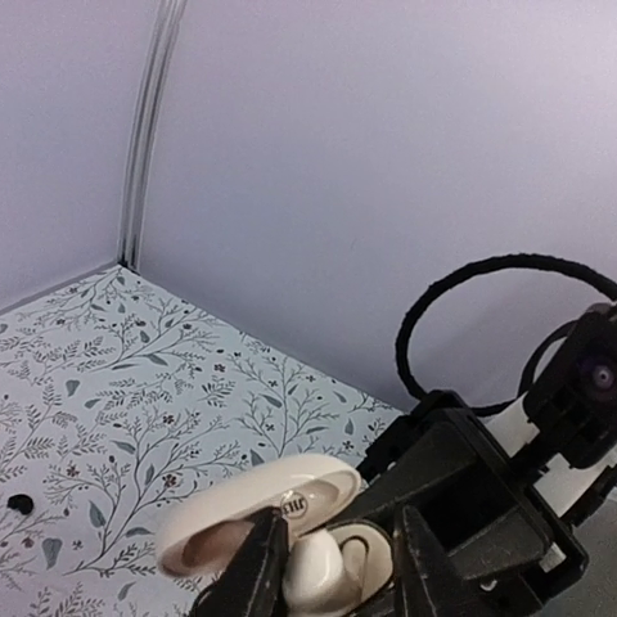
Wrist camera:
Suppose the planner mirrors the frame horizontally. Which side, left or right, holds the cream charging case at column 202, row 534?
right
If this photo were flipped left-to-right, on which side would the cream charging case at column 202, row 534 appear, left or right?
right
